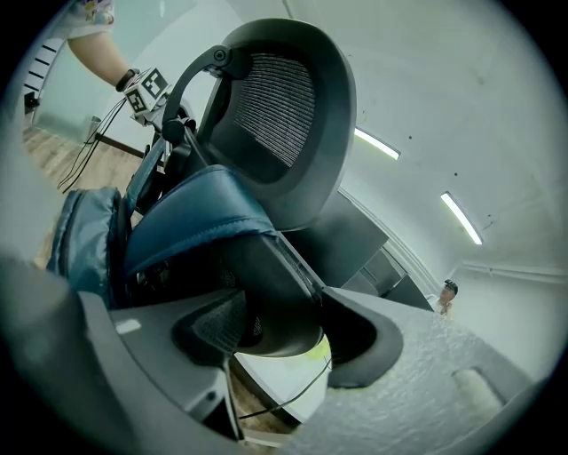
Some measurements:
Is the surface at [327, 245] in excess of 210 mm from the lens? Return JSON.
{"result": true}

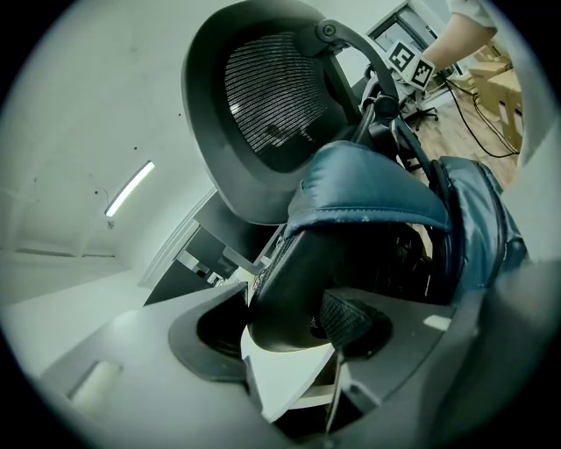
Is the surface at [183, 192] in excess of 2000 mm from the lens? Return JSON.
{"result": true}

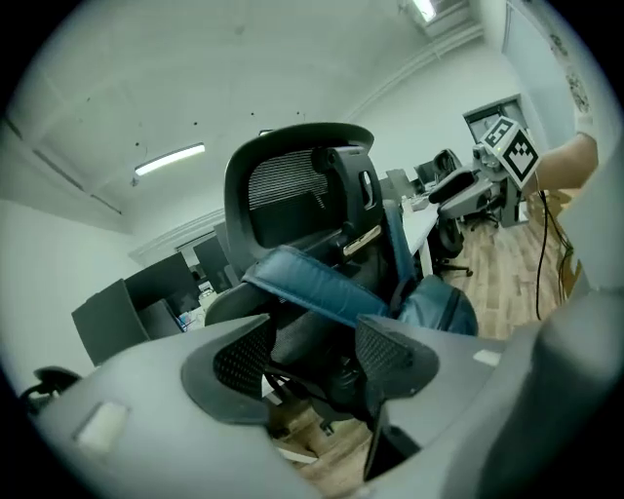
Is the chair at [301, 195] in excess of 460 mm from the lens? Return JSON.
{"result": false}

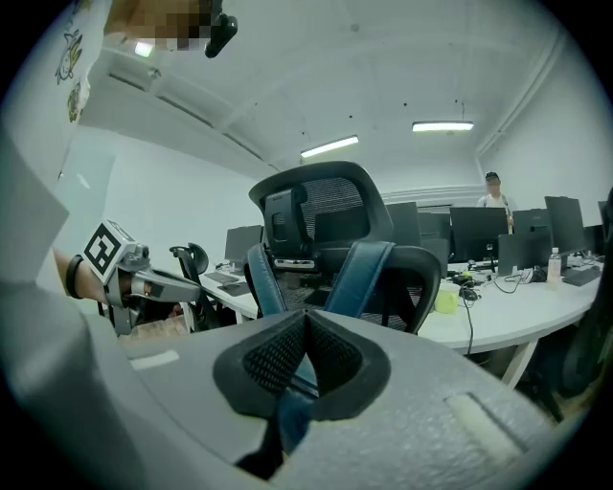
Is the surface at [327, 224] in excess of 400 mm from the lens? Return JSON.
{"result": false}

